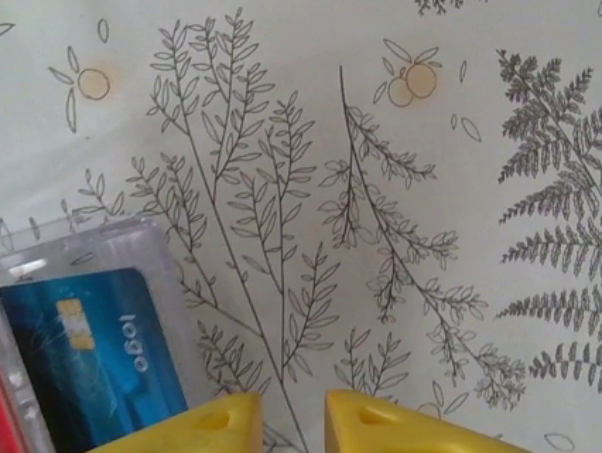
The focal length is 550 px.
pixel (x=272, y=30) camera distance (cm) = 15.5
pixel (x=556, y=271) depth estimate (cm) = 18.3
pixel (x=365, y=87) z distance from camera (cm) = 16.3
